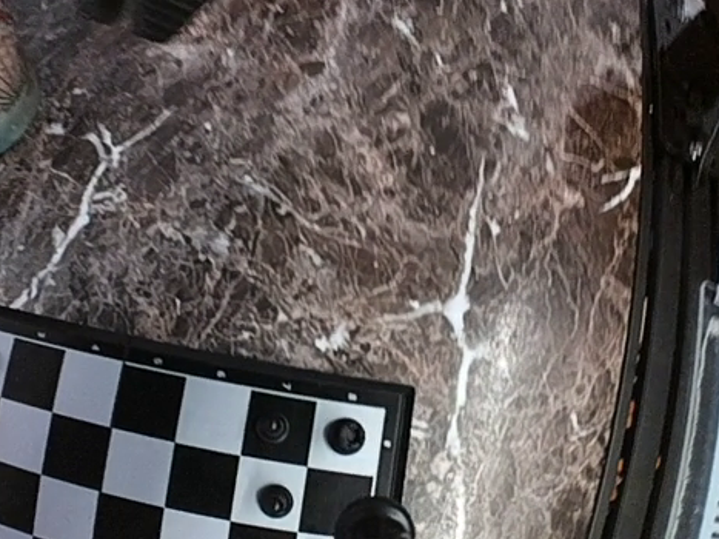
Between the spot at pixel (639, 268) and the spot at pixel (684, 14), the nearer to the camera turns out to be the spot at pixel (639, 268).
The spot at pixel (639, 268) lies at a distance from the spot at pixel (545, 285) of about 76 millimeters.
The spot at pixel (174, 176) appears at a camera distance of 288 millimeters.
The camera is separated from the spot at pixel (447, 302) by 287 millimeters.
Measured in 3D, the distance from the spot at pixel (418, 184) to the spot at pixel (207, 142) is 127 millimeters.
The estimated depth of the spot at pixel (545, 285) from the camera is 300 millimeters.
